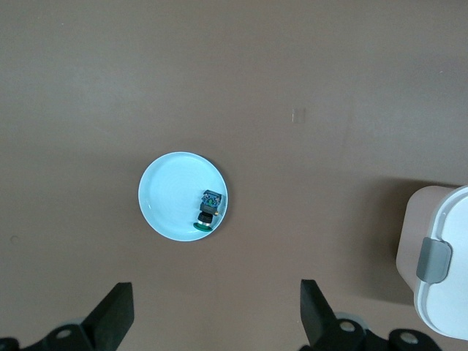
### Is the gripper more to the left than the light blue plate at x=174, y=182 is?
No.

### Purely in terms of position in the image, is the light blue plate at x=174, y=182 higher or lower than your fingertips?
Higher.

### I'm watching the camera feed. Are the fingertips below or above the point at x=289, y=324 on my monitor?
Above.

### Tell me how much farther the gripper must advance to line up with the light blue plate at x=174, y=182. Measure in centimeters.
~42.7cm.

